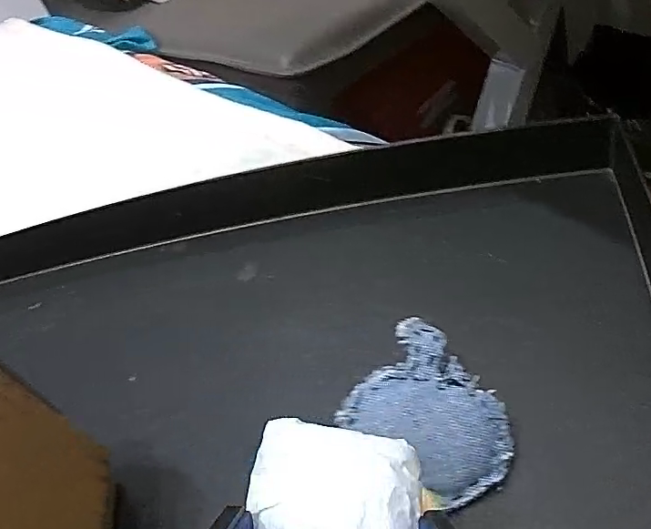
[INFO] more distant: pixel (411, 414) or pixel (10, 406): pixel (411, 414)
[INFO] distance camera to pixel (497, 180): 13 inches
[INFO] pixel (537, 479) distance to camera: 9 inches
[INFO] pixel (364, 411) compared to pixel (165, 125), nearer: pixel (364, 411)
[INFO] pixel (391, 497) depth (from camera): 5 inches
